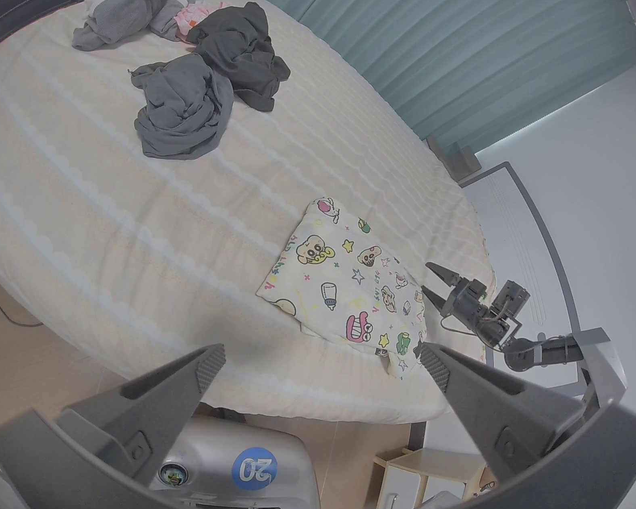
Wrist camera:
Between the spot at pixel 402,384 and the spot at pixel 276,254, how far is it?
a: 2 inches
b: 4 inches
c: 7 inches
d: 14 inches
d

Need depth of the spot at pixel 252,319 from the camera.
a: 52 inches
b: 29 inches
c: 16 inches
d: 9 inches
d

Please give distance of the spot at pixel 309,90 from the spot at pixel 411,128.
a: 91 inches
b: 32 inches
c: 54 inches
c

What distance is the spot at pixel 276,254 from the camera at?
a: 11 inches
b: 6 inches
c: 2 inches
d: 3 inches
a

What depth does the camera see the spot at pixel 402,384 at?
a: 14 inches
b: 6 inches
a

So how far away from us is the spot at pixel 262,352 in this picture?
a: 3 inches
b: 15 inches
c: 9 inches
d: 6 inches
c

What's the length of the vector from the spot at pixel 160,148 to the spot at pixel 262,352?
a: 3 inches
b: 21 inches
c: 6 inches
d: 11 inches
d

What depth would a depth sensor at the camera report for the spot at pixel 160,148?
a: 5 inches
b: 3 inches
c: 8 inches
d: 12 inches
c

